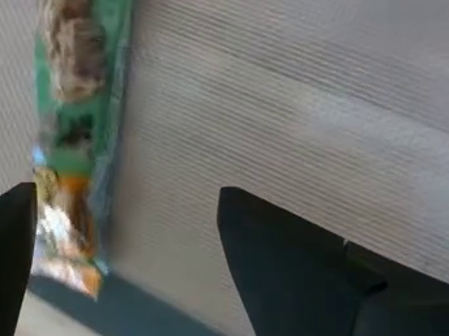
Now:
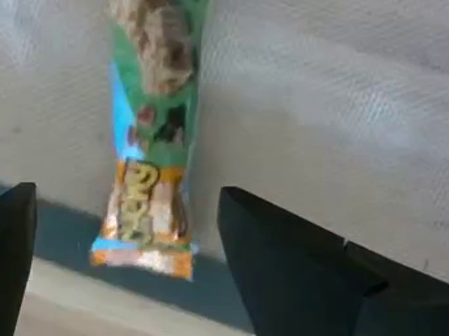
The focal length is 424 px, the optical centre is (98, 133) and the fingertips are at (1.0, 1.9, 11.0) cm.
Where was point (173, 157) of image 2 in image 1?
[75, 166]
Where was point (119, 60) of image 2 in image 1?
[37, 68]
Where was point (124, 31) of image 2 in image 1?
[43, 41]
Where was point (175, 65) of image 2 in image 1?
[82, 74]
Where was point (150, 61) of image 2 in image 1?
[58, 69]
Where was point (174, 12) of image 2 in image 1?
[87, 24]
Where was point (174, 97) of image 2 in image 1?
[80, 104]
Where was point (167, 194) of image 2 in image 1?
[66, 203]
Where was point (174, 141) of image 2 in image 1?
[77, 149]
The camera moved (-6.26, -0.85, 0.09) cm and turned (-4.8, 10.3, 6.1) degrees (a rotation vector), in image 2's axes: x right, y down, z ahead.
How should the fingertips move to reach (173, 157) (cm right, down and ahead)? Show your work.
In image 1: (75, 166)
Lens distortion: small
Corrected for the turn = (75, 166) rotated by (4.8, -10.3, -6.1) degrees = (-1, 137)
Shift in x = -1 - 173 = -174 px
Pixels from centre = -1 - 98 = -99 px
Depth = (focal length * move right - pixels from centre * move ahead) / shift = (424 * (-6.26) - (-99) * 0.09) / (-174) = (-2654.24 - (-8.91)) / (-174) = -2645.33 / (-174) = 15.2 cm
Right of the camera = (x - centre x) * depth / focal length = (173 - 98) * 15.2 / 424 = 2.7 cm
Down from the camera = (y - centre y) * depth / focal length = (157 - 133) * 15.2 / 424 = 0.9 cm
From the fingertips = (right, down, depth) - fingertips = (2.7, 0.9, 15.2) - (1.0, 1.9, 11.0) = (1.7, -1.0, 4.2) cm
Would the fingertips close on that exact spot? no
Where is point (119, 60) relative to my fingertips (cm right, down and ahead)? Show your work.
In image 1: (37, 68)
Lens distortion: small
Corrected for the turn = (37, 68) rotated by (4.8, -10.3, -6.1) degrees = (-54, 39)
Shift in x = -54 - 119 = -173 px
Pixels from centre = -54 - 98 = -152 px
Depth = (focal length * move right - pixels from centre * move ahead) / shift = (424 * (-6.26) - (-152) * 0.09) / (-173) = (-2654.24 - (-13.68)) / (-173) = -2640.56 / (-173) = 15.3 cm
Right of the camera = (x - centre x) * depth / focal length = (119 - 98) * 15.3 / 424 = 0.8 cm
Down from the camera = (y - centre y) * depth / focal length = (60 - 133) * 15.3 / 424 = -2.6 cm
From the fingertips = (right, down, depth) - fingertips = (0.8, -2.6, 15.3) - (1.0, 1.9, 11.0) = (-0.2, -4.5, 4.3) cm
Would the fingertips close on that exact spot? no
